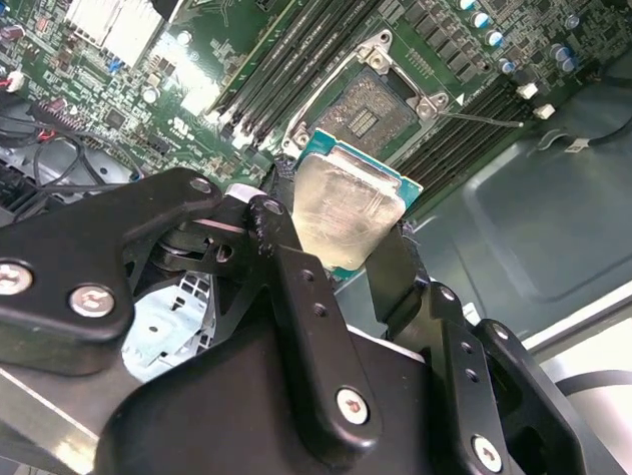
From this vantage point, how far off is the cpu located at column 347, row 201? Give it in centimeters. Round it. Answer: 14 cm
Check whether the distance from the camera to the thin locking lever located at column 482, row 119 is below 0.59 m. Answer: yes
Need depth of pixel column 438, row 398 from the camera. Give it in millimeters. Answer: 80 mm
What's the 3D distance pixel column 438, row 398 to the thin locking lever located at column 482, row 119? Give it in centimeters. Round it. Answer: 24 cm
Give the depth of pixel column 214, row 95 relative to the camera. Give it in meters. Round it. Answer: 0.27 m
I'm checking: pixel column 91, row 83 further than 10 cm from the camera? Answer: yes
